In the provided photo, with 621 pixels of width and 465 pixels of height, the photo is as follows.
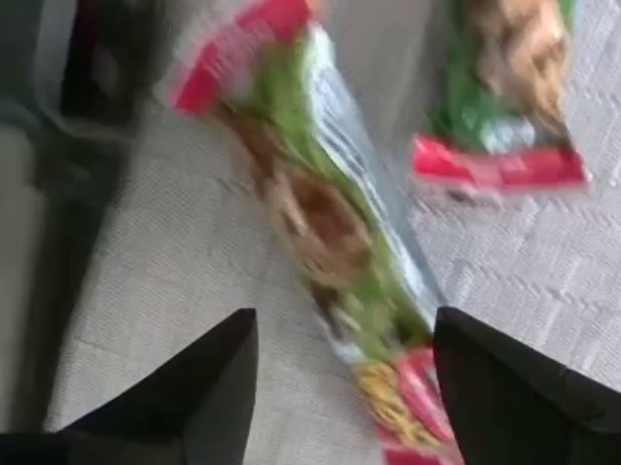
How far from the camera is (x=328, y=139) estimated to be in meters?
0.105

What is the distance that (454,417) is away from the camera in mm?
93

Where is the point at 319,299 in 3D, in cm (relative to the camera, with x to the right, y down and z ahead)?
(0.2, 1.5, 11.1)

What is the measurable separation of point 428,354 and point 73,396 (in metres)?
0.093

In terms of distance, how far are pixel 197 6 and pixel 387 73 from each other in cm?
5.0

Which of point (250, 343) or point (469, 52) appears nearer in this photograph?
point (250, 343)

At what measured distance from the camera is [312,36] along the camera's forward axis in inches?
3.92

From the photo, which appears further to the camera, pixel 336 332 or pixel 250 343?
pixel 336 332

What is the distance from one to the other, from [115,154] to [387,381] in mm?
86

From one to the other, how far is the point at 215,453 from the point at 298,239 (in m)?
0.049

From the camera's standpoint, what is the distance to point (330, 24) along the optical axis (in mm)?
123

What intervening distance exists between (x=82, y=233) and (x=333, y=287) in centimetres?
6.5

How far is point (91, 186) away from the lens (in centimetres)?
12.1

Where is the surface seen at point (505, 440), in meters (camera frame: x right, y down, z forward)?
(0.030, 0.032, 0.074)

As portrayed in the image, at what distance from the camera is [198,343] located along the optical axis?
0.084 m

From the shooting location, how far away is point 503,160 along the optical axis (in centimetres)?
11.9

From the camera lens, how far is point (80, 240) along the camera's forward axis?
123mm

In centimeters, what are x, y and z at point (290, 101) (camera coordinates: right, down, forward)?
(-0.4, -2.7, 10.1)

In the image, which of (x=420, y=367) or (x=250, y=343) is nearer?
(x=250, y=343)

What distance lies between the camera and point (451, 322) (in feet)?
0.308

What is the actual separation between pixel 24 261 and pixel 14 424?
0.147ft
